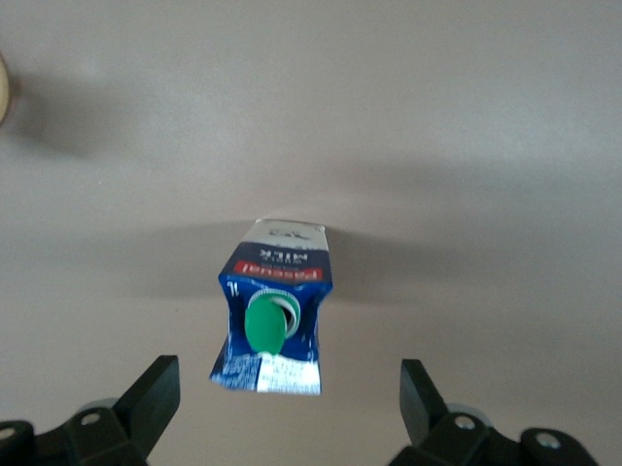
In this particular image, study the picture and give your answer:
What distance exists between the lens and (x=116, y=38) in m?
0.366

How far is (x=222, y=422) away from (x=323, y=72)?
429mm

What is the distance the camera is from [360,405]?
46.9 centimetres

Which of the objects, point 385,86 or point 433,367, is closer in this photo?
point 385,86

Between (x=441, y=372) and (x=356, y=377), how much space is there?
0.105m

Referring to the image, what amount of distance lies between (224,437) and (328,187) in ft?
1.121

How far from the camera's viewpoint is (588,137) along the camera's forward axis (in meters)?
0.397

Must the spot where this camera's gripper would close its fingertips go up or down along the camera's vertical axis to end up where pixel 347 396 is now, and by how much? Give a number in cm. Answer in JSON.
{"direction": "down", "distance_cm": 13.6}

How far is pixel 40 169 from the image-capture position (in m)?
0.393

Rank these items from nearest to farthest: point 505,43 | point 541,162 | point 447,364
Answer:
point 505,43, point 541,162, point 447,364

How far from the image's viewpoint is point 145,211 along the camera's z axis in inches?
15.99

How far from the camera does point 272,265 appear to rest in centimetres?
26.1

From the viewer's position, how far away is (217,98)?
1.249 feet

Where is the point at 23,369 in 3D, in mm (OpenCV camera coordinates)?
(-347, 158, 447)

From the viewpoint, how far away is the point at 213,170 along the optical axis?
398mm

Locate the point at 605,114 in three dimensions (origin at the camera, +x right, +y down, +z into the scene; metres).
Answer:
(0.307, -0.129, 0.392)

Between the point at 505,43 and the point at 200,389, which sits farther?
the point at 200,389

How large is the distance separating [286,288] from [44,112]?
33.8cm

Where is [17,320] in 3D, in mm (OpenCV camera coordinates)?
(-344, 97, 432)

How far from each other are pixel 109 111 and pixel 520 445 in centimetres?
42.8

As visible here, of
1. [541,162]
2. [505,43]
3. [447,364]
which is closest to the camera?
[505,43]

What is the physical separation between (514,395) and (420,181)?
30.1cm

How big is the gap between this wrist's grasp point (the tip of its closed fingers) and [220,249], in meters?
0.275

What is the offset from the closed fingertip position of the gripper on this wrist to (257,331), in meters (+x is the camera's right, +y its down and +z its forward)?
(-0.022, -0.008, 0.051)

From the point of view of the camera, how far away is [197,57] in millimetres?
371

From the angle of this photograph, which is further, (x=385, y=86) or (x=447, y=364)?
(x=447, y=364)

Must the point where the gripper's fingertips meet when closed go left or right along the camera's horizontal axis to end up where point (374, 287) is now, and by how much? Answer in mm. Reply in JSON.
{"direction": "right", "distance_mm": 80}
